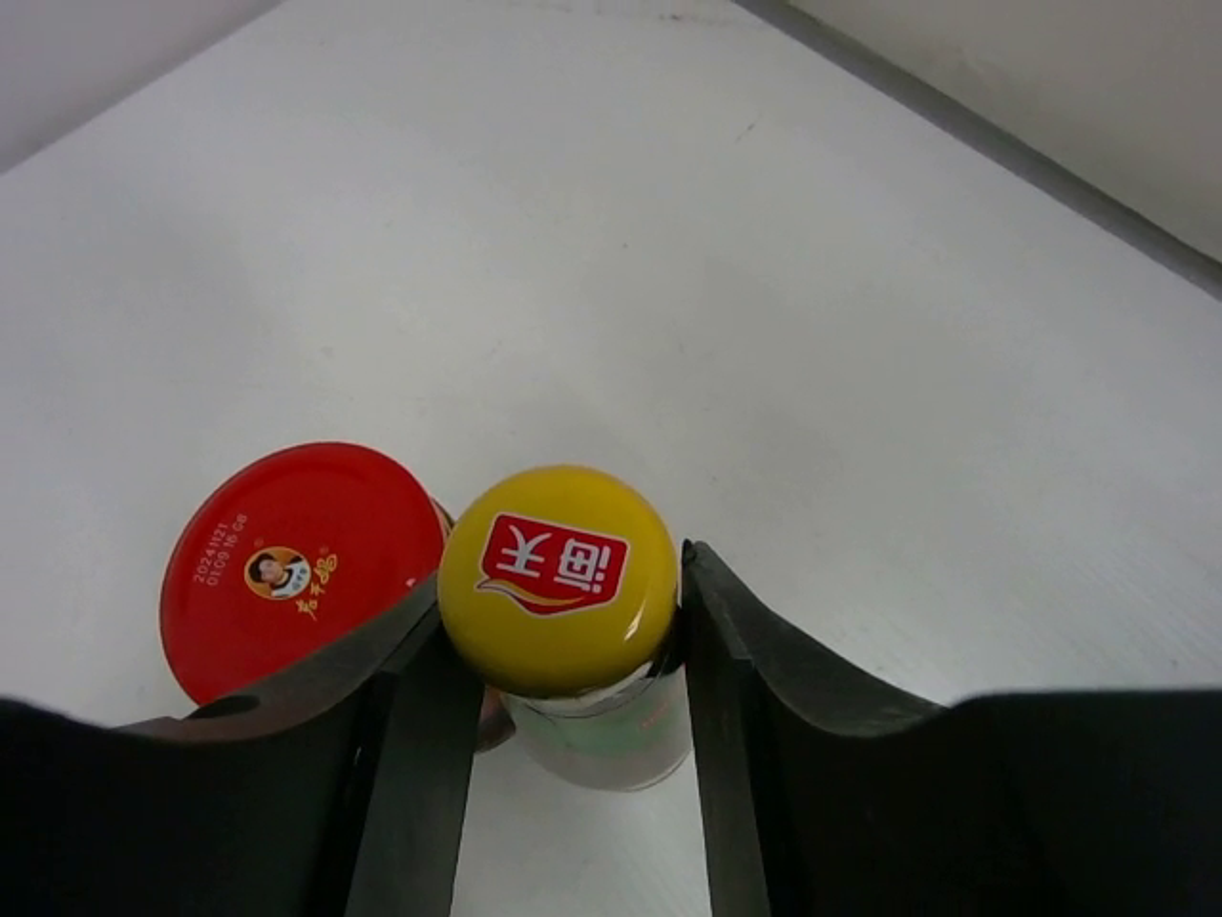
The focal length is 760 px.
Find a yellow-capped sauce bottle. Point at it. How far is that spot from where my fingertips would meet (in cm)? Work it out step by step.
Where the fingertips would meet: pixel (588, 561), depth: about 14.9 cm
Yellow-capped sauce bottle: pixel (558, 581), depth: about 9.8 cm
Forward = object depth - fingertip depth = 9.8 - 14.9 = -5.1 cm
Right of the fingertips: about -0.2 cm
Down from the fingertips: about -0.4 cm
Total distance = sqrt(forward^2 + right^2 + down^2) = sqrt((-5.1)^2 + (-0.2)^2 + (-0.4)^2) = 5.1 cm
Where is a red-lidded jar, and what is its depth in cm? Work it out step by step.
Position in the image: (319, 533)
Edge pixels: (161, 630), (414, 480)
Size in pixels = sqrt((414 - 161)^2 + (630 - 480)^2) = 294 px
True size: about 6.3 cm
Depth = focal length * true size / size in pixels = 760 * 6.3 / 294 = 16.3 cm
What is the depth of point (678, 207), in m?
0.36
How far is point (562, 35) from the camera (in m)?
0.43
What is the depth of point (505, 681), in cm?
9.7
